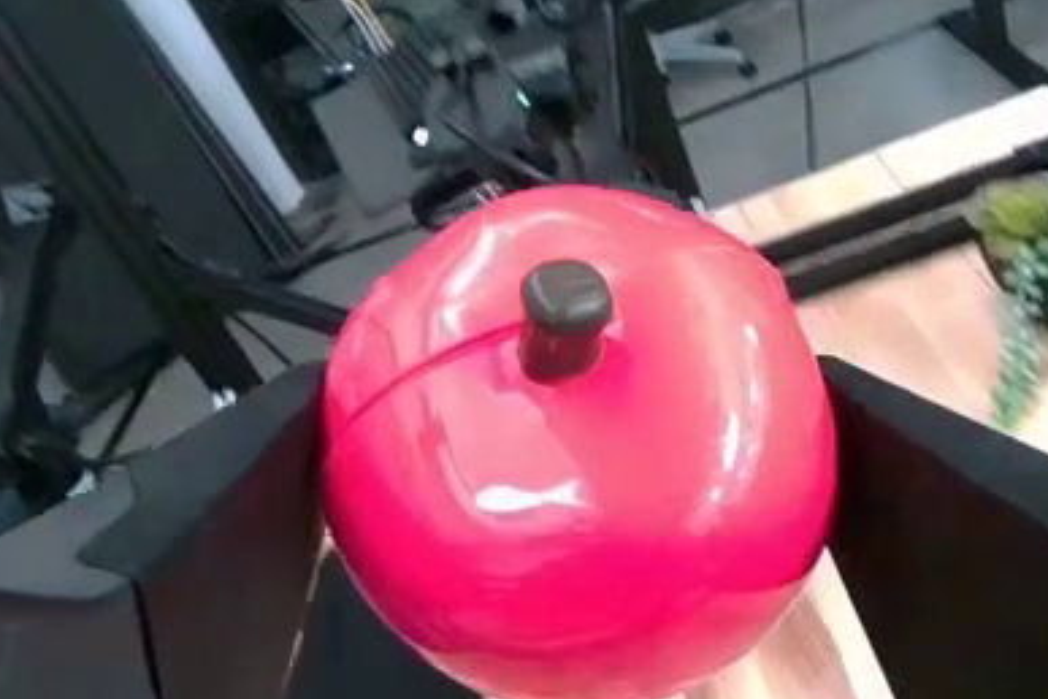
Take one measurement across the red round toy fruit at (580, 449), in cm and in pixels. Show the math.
Physical size ≈ 5.1 cm
Edges: (326, 449), (832, 449)
Size in pixels = 832 - 326 = 506 px
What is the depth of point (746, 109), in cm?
313.0
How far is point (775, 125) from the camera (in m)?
2.941
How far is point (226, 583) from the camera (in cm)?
7.2
